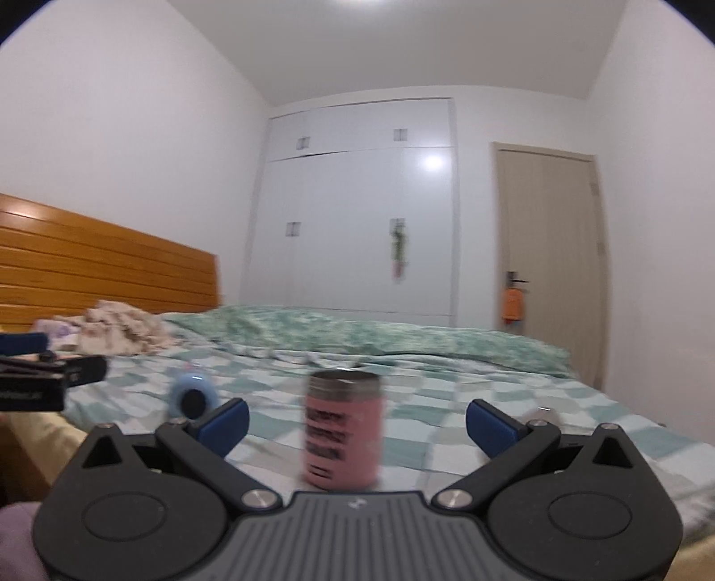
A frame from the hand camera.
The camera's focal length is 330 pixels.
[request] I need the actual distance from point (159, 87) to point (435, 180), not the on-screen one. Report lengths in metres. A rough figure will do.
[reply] 2.15
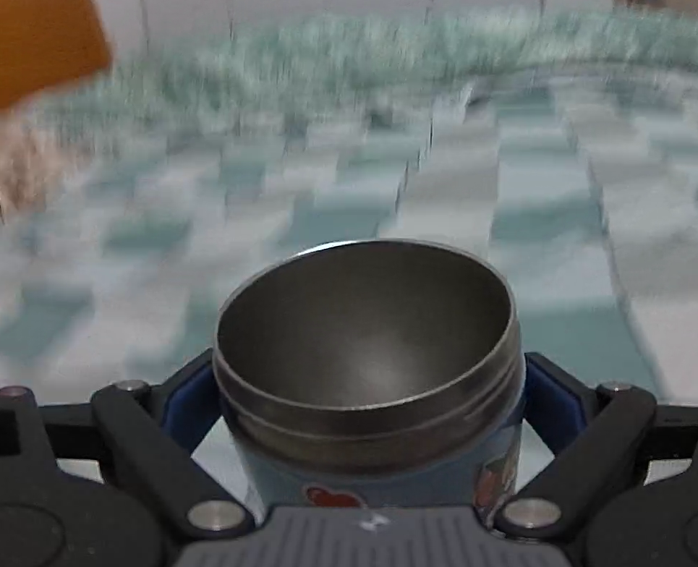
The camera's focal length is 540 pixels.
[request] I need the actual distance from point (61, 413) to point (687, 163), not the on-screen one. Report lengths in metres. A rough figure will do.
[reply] 0.63
